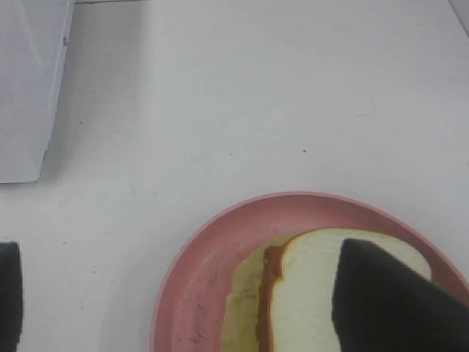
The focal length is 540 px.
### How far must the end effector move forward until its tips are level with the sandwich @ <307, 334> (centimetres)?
roughly 15cm

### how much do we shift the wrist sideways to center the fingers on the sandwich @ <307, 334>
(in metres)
right by 0.08m

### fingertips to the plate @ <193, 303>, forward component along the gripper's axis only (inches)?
roughly 8in

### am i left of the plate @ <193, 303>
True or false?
true

